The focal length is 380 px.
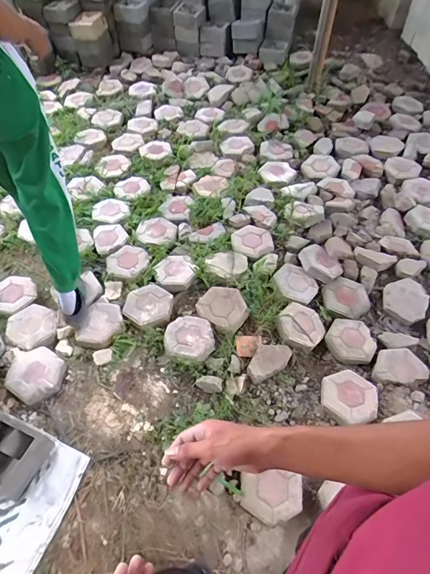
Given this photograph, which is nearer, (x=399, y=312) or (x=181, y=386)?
(x=181, y=386)

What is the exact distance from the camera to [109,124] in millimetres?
2437

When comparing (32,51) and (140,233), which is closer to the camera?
(32,51)

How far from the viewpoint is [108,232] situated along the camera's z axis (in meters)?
1.920

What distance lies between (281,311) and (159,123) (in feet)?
4.984

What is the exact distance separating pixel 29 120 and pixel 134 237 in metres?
0.835

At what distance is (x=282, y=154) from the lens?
2.312 m

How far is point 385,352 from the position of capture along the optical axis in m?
1.561

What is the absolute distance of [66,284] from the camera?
139.9cm

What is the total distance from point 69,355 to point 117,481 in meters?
0.528

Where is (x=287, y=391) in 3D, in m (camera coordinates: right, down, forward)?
(0.284, 0.409, 1.479)

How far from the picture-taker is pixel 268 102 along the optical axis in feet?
8.115

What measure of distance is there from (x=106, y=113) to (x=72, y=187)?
749 millimetres

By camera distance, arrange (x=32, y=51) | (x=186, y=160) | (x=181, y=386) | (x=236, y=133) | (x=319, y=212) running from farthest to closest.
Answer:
(x=236, y=133) → (x=186, y=160) → (x=319, y=212) → (x=181, y=386) → (x=32, y=51)

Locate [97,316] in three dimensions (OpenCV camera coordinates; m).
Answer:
(-0.498, 0.126, 1.595)

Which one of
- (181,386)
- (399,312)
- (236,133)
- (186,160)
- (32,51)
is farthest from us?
(236,133)

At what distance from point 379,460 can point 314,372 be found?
3.748 ft

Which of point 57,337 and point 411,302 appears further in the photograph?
point 411,302

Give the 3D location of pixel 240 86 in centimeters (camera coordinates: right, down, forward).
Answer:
(17.0, -133.4, 250.7)

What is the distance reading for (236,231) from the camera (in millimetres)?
1920

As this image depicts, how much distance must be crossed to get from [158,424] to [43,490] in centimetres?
41.9

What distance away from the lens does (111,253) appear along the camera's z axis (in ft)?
5.929

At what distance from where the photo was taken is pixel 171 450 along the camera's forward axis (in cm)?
49.9
